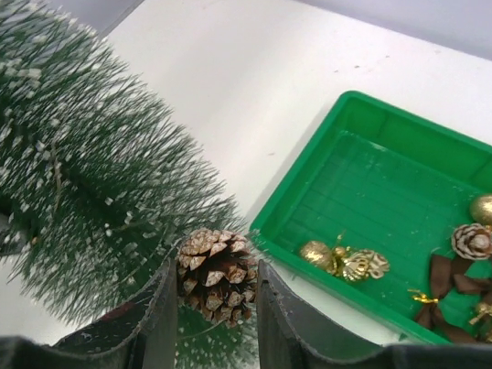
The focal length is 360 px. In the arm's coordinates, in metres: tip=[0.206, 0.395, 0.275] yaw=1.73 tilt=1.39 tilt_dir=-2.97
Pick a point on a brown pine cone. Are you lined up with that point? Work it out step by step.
Brown pine cone: at (216, 265)
Spot straight below the gripper: (220, 270)
Gap right in the image ≈ 0.000 m
Gap up in the image ≈ -0.003 m
Image right, in the arm's axes = (cos(yaw), sin(yaw)) = (cos(1.73), sin(1.73)) = (-0.159, 0.987)
Image up, in the arm's axes = (-sin(yaw), cos(yaw)) = (-0.987, -0.159)
Move = gap right * image right + gap up * image up = 0.000 * (-0.159, 0.987) + (-0.003) * (-0.987, -0.159) = (0.003, 0.000) m
Target = tip + move = (0.206, 0.395) + (0.003, 0.000) = (0.209, 0.395) m
Length of the move = sqrt(0.003^2 + 0.000^2) = 0.003 m
Lined up (within 0.02 m)? 0.003 < 0.02, so yes
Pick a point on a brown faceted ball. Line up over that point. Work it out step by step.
Brown faceted ball: at (490, 209)
Spot straight below the gripper: (220, 270)
Gap right in the image ≈ 0.286 m
Gap up in the image ≈ 0.154 m
Image right, in the arm's axes = (cos(yaw), sin(yaw)) = (cos(1.73), sin(1.73)) = (-0.159, 0.987)
Image up, in the arm's axes = (-sin(yaw), cos(yaw)) = (-0.987, -0.159)
Move = gap right * image right + gap up * image up = 0.286 * (-0.159, 0.987) + 0.154 * (-0.987, -0.159) = (-0.197, 0.258) m
Target = tip + move = (0.206, 0.395) + (-0.197, 0.258) = (0.009, 0.653) m
Length of the move = sqrt((-0.197)^2 + 0.258^2) = 0.325 m
Lined up to begin with (within 0.02 m)? 0.325 >= 0.02, so no
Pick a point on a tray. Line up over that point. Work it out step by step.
Tray: at (385, 177)
Spot straight below the gripper: (220, 270)
Gap right in the image ≈ 0.193 m
Gap up in the image ≈ 0.222 m
Image right, in the arm's axes = (cos(yaw), sin(yaw)) = (cos(1.73), sin(1.73)) = (-0.159, 0.987)
Image up, in the arm's axes = (-sin(yaw), cos(yaw)) = (-0.987, -0.159)
Move = gap right * image right + gap up * image up = 0.193 * (-0.159, 0.987) + 0.222 * (-0.987, -0.159) = (-0.250, 0.155) m
Target = tip + move = (0.206, 0.395) + (-0.250, 0.155) = (-0.044, 0.550) m
Length of the move = sqrt((-0.250)^2 + 0.155^2) = 0.294 m
Lined up to begin with (within 0.02 m)? 0.294 >= 0.02, so no
